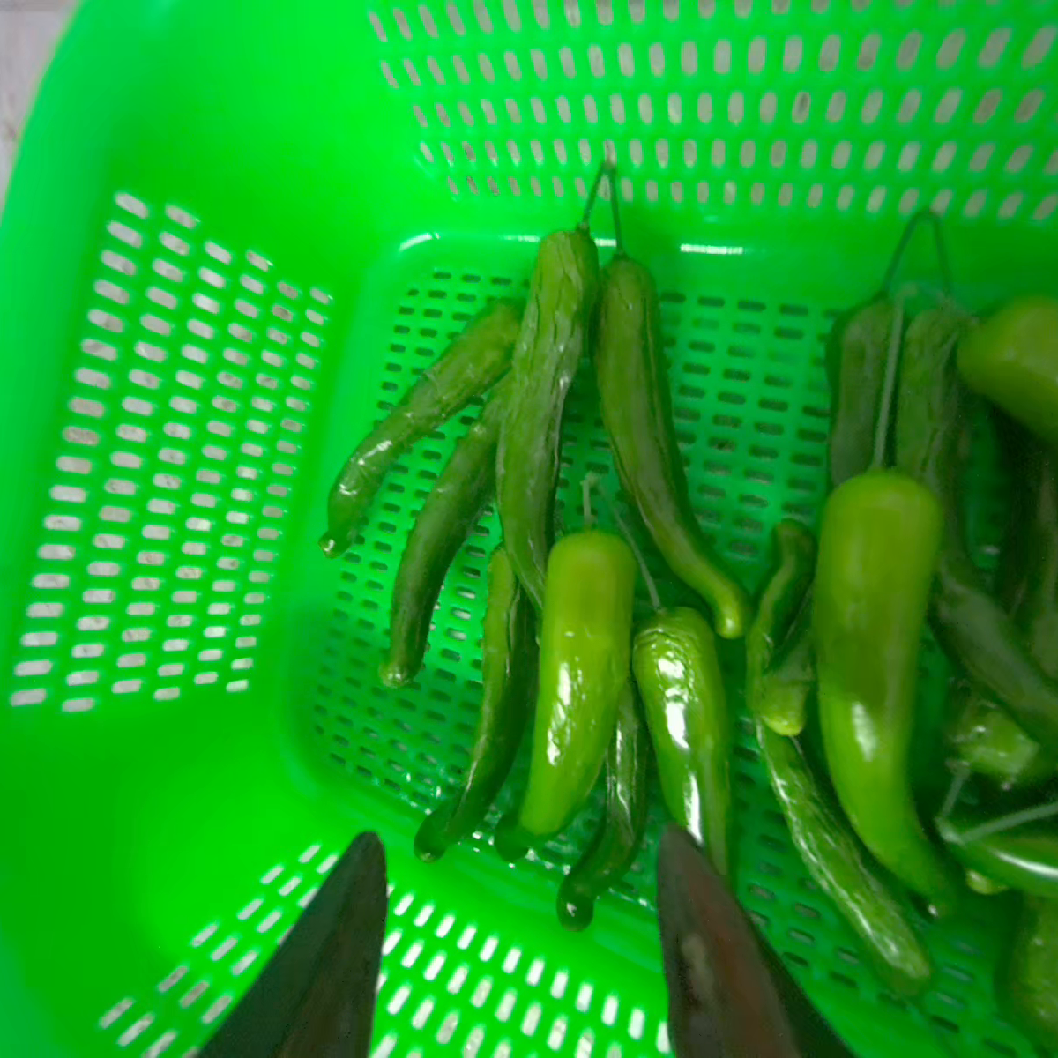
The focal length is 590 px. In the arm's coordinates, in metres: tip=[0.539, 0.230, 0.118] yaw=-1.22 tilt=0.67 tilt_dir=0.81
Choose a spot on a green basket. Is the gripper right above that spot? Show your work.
Green basket: at (296, 174)
Going straight down, the gripper lands at: (602, 771)
Gap right in the picture ≈ -0.083 m
Gap up in the picture ≈ 0.153 m
Picture right, in the arm's axes = (cos(yaw), sin(yaw)) = (cos(-1.22), sin(-1.22)) = (0.344, -0.939)
Picture up, in the arm's axes = (-sin(yaw), cos(yaw)) = (0.939, 0.344)
Move = gap right * picture right + gap up * picture up = -0.083 * (0.344, -0.939) + 0.153 * (0.939, 0.344) = (0.115, 0.131) m
Goal = tip + move = (0.539, 0.230) + (0.115, 0.131) = (0.654, 0.361) m
Distance to move = sqrt(0.115^2 + 0.131^2) = 0.174 m
Lined up (within 0.02 m)? 0.174 >= 0.02, so no
